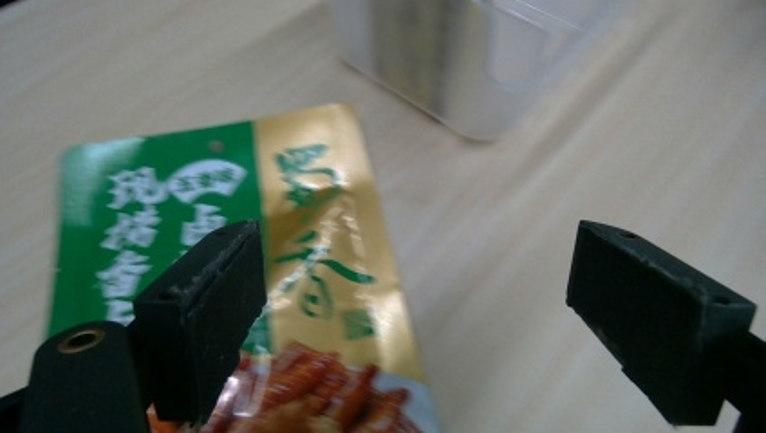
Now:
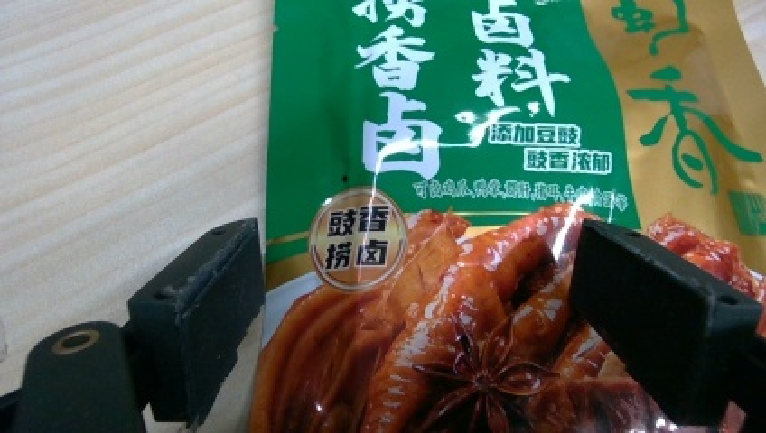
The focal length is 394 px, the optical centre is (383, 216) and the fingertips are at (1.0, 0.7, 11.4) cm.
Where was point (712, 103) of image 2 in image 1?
[340, 248]
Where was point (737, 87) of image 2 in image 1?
[368, 228]
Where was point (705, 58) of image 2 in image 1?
[346, 214]
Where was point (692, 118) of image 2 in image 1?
[318, 265]
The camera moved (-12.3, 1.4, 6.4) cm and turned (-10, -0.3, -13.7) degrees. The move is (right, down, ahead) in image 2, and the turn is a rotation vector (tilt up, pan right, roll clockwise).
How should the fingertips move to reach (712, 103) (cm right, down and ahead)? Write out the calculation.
Same point in image 1: (340, 248)
Lens distortion: small
Without the rotation = (340, 248) rotated by (10, 0.3, 13.7) degrees = (344, 169)
Shift in x = 344 − 712 = -368 px
Pixels from centre = 344 − 383 = -39 px
Depth = (focal length × move right − pixels from centre × move ahead) ÷ shift = (394 × (-12.3) − (-39) × 6.4) ÷ (-368) = (-4846.2 − (-249.6)) ÷ (-368) = -4596.6 ÷ (-368) = 12.5 cm
Right of the camera ≈ 10.6 cm
Down from the camera ≈ -3.6 cm
Offset = (right, down, depth) − fingertips = (10.6, -3.6, 12.5) − (1.0, 0.7, 11.4) = (9.6, -4.3, 1.1) cm
Between the fingers? no
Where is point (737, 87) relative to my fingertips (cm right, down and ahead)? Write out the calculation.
Same point in image 1: (368, 228)
Lens distortion: small
Without the rotation = (368, 228) rotated by (10, 0.3, 13.7) degrees = (376, 156)
Shift in x = 376 − 737 = -361 px
Pixels from centre = 376 − 383 = -7 px
Depth = (focal length × move right − pixels from centre × move ahead) ÷ shift = (394 × (-12.3) − (-7) × 6.4) ÷ (-361) = (-4846.2 − (-44.8)) ÷ (-361) = -4801.4 ÷ (-361) = 13.3 cm
Right of the camera ≈ 12.1 cm
Down from the camera ≈ -4.4 cm
Offset = (right, down, depth) − fingertips = (12.1, -4.4, 13.3) − (1.0, 0.7, 11.4) = (11.1, -5.1, 1.9) cm
Between the fingers? no
